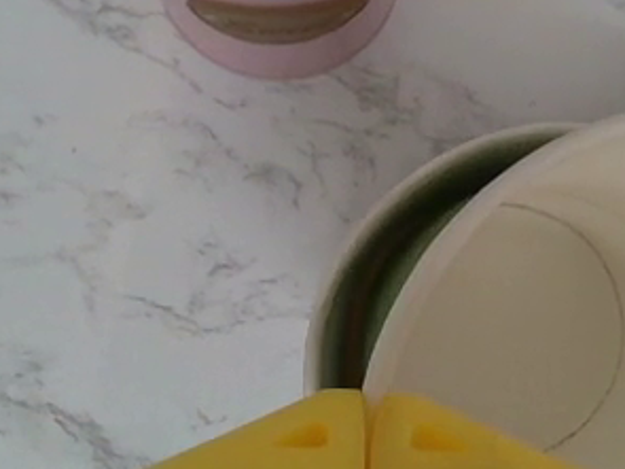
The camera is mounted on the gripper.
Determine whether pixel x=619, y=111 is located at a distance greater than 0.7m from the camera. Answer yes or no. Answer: no
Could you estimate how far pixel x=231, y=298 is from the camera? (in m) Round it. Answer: 0.35
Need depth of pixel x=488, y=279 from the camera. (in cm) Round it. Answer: 16
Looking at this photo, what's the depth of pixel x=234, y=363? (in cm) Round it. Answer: 35
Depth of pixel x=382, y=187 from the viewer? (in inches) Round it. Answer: 14
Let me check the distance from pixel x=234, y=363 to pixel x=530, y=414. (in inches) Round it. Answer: 8
